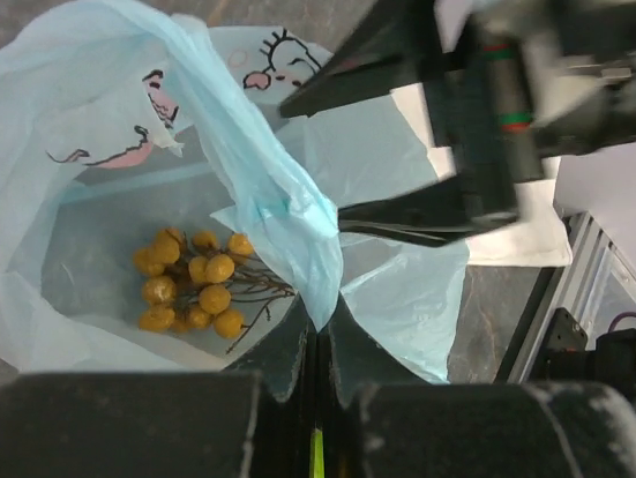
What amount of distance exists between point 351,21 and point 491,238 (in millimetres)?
343

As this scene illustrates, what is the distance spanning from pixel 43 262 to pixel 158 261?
8.8 centimetres

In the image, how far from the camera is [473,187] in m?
0.156

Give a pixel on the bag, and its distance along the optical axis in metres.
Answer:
[195,288], 0.379 metres

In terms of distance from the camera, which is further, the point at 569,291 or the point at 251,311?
the point at 569,291

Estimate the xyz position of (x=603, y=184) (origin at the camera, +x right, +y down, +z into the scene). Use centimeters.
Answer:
(45.8, -8.8, 71.4)

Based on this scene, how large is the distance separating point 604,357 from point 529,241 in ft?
0.570

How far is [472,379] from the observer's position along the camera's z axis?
542 millimetres

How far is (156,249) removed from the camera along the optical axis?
36.6cm

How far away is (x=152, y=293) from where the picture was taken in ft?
1.179

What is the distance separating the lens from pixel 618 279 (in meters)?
0.752

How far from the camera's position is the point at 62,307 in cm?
35.4

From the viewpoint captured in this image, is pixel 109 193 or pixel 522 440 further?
pixel 109 193

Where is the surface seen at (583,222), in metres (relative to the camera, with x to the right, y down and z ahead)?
(0.447, -0.028, 0.750)

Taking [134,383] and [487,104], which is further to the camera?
[487,104]

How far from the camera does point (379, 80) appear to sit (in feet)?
0.745

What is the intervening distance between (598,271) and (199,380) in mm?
838

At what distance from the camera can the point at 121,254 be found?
385mm
